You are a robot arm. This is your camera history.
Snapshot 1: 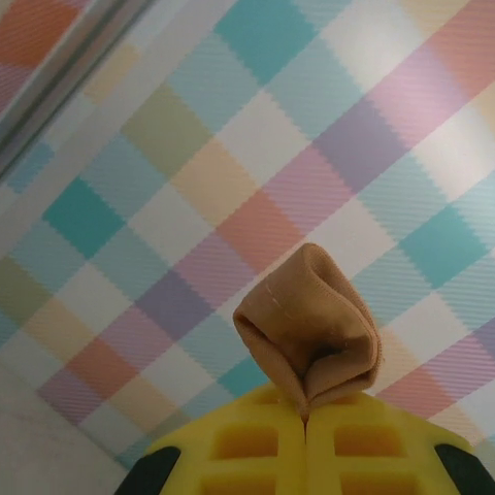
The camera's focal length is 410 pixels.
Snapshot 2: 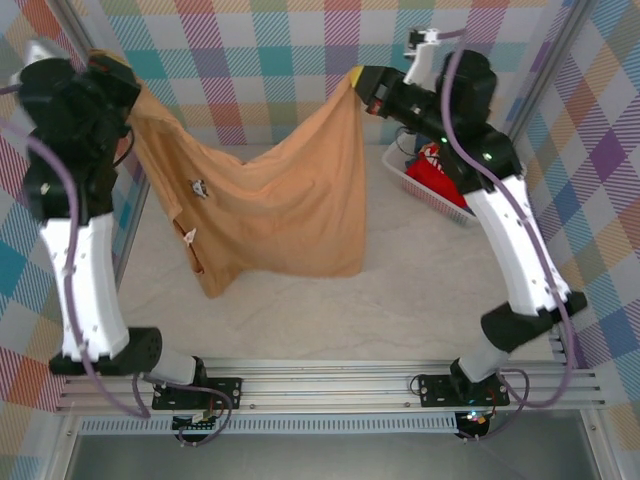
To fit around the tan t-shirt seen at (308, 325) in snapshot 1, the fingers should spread 0.024 m.
